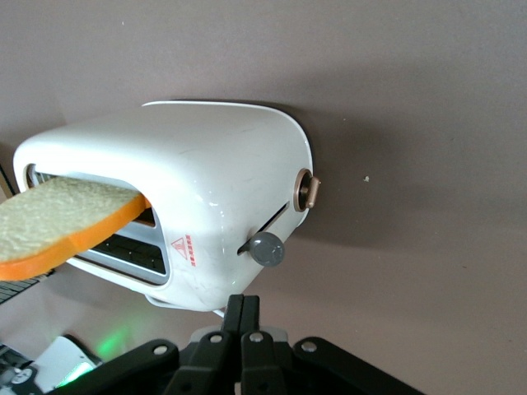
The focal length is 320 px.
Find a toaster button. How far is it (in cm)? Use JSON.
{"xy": [266, 248], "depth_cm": 19.9}
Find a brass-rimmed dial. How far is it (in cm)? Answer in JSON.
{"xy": [305, 190], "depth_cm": 28.5}
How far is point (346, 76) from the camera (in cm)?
27.1
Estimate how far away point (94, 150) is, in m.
0.216
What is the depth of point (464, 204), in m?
0.269
